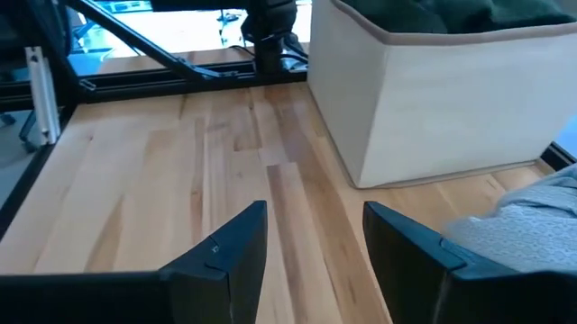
Expressed in the hand's own frame, the displacement to the pale garment at pixel [532, 225] is 21.1 centimeters right, 9.2 centimeters down and 13.6 centimeters forward.
